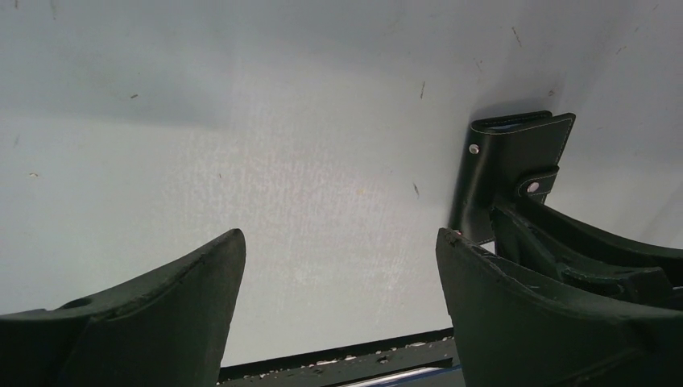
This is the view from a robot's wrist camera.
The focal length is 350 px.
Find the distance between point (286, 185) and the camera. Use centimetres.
20.9 cm.
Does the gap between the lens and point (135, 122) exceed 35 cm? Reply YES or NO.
NO.
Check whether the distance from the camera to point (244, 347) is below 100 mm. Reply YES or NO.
NO.
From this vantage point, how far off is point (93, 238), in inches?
7.4 in.
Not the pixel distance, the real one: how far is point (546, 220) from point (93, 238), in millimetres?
278 mm.
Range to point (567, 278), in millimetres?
174 mm.
